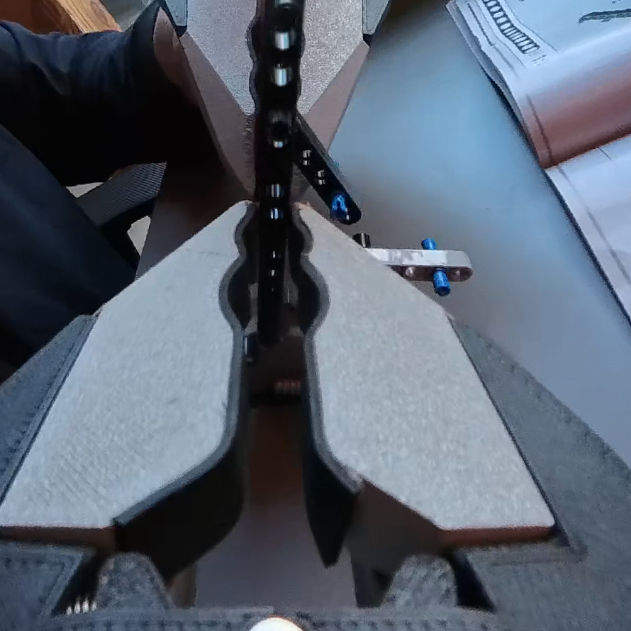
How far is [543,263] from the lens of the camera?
8.66 inches

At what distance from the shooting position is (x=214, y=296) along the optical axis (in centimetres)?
9.9

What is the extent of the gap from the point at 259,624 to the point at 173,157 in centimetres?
42.3

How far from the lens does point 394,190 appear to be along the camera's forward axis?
28.5 cm

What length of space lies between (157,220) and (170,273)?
29.9 cm

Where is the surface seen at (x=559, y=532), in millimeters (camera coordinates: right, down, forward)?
(27, 24, 69)

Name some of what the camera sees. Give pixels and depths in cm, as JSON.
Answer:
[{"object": "beam", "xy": [278, 98], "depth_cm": 11.9}]

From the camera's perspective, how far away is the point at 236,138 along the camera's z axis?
0.168 meters

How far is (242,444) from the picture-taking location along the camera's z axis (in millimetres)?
82

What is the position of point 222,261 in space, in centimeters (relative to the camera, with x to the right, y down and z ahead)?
(-1.8, -1.1, 10.9)

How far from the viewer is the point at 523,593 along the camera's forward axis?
6.3cm

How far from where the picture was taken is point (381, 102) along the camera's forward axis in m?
0.339

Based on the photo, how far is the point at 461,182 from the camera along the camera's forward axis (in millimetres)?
266
